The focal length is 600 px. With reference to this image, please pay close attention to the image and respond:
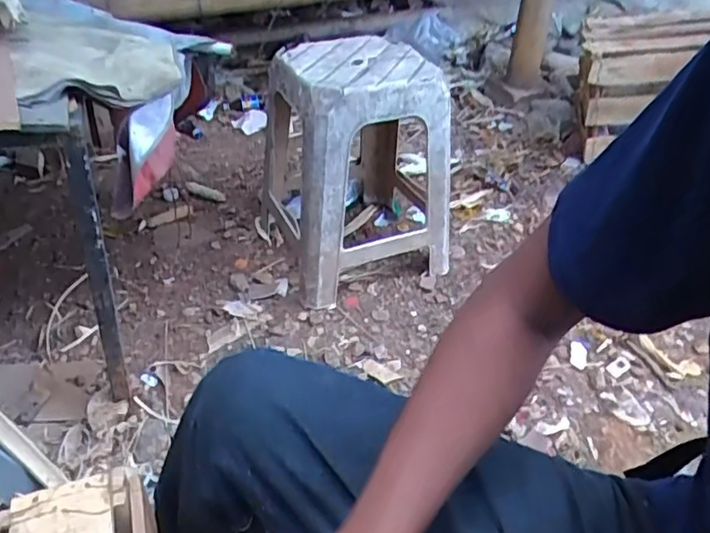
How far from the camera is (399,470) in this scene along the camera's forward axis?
38.4cm

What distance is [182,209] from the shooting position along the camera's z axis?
1601 millimetres

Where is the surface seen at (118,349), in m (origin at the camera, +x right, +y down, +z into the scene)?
(-0.391, 0.138, 0.993)

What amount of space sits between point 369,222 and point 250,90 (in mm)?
1204

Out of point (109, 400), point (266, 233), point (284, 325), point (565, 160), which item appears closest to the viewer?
point (109, 400)

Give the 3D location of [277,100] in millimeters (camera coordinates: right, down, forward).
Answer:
(-165, -353, 1277)

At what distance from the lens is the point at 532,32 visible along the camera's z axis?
7.324 feet

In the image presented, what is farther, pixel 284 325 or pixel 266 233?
pixel 266 233

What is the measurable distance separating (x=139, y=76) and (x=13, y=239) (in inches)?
25.49

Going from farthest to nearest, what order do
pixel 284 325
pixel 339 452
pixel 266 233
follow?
pixel 266 233 → pixel 284 325 → pixel 339 452

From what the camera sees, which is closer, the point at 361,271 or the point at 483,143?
the point at 361,271

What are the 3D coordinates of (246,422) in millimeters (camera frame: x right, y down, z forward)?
(-85, 122, 470)

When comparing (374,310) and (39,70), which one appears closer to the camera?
(39,70)

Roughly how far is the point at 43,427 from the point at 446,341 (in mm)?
888

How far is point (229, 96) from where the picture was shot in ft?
7.381

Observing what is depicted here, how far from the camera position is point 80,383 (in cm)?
111.6

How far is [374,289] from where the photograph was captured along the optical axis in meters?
1.393

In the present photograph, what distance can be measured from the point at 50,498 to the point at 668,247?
536 mm

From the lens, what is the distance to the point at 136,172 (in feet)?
3.516

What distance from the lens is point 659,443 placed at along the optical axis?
1.057 meters

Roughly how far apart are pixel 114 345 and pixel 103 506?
48.6 cm

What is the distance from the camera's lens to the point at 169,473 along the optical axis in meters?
0.643

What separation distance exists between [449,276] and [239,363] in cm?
97.3
